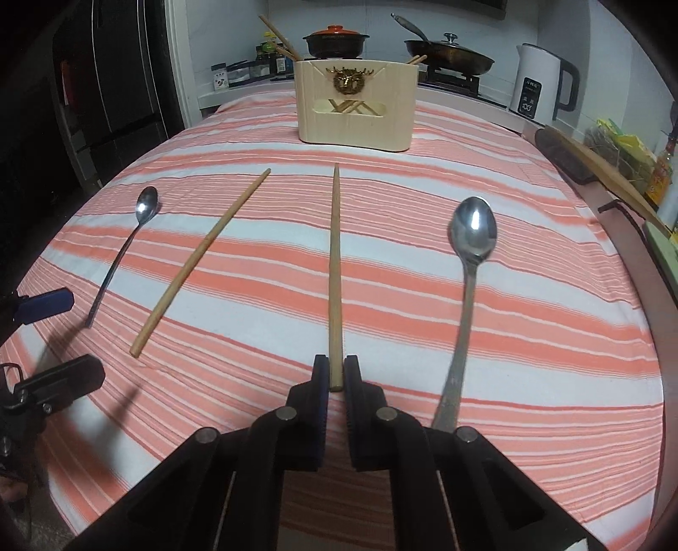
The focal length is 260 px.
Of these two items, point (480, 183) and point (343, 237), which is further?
point (480, 183)

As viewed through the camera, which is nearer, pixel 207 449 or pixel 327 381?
pixel 207 449

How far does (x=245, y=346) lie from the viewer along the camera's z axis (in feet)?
0.45

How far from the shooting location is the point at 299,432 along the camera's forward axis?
0.07 m

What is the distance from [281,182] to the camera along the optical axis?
24.7cm

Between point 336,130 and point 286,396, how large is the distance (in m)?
0.32

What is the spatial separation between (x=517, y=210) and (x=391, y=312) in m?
0.20

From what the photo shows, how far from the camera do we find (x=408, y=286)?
16.1 cm

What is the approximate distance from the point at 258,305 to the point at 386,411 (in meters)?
0.10

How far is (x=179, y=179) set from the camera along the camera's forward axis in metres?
0.28

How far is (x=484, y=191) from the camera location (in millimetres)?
239

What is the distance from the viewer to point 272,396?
0.12 m

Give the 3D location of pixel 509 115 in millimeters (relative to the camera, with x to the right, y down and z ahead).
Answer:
(458, -466, 447)

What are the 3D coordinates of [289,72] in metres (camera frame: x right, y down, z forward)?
(-0.215, -1.038, 0.880)

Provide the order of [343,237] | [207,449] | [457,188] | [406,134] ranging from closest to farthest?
[207,449]
[343,237]
[457,188]
[406,134]

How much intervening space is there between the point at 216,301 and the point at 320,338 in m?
0.07

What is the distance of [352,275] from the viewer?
16.6cm

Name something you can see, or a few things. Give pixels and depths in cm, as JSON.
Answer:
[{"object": "wooden holder", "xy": [356, 123], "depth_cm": 28.2}]
